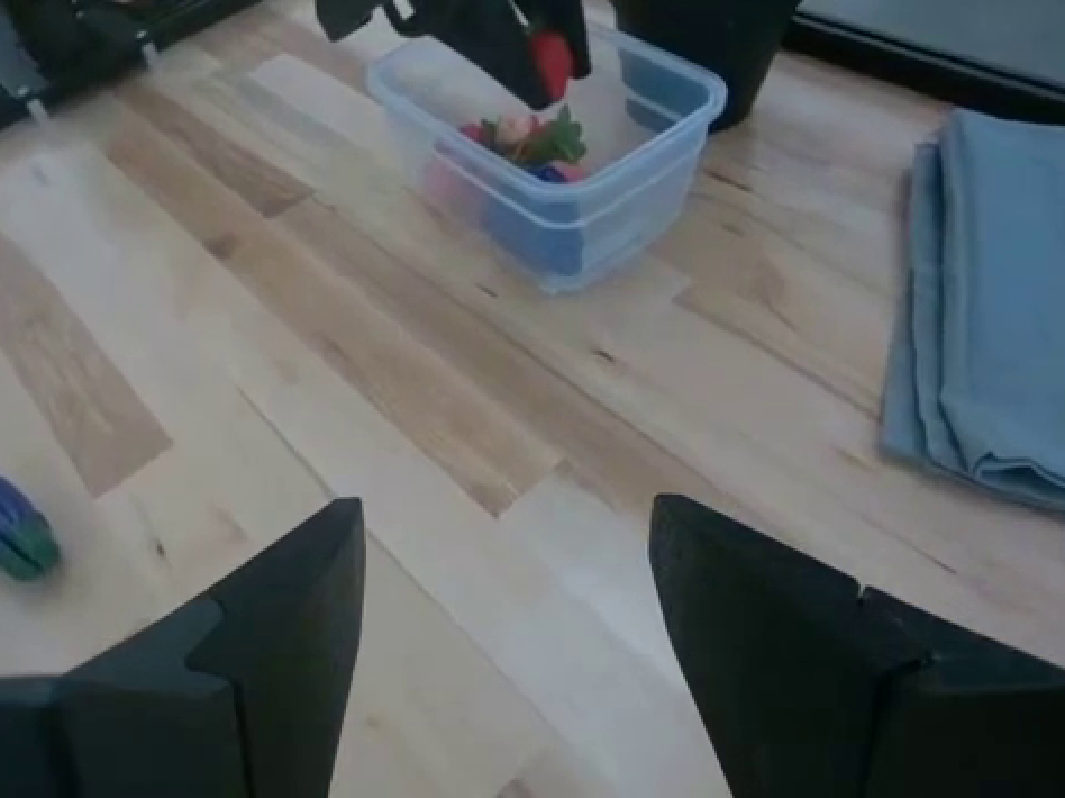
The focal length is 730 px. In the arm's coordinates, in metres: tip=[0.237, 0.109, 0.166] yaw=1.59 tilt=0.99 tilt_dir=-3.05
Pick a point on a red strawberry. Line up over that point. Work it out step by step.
Red strawberry: at (544, 43)
Spot straight below the gripper: (529, 758)
Offset right in the picture ≈ 0.030 m
Offset up in the picture ≈ 0.311 m
Picture right, in the arm's axes = (cos(yaw), sin(yaw)) = (cos(1.59), sin(1.59)) = (-0.019, 1.000)
Picture up, in the arm's axes = (-sin(yaw), cos(yaw)) = (-1.000, -0.019)
Move = offset right * picture right + offset up * picture up = 0.030 * (-0.019, 1.000) + 0.311 * (-1.000, -0.019) = (-0.312, 0.024) m
Target = tip + move = (0.237, 0.109) + (-0.312, 0.024) = (-0.075, 0.133) m
Length of the move = sqrt((-0.312)^2 + 0.024^2) = 0.313 m
Lined up before moving (within 0.02 m)? 0.313 >= 0.02, so no
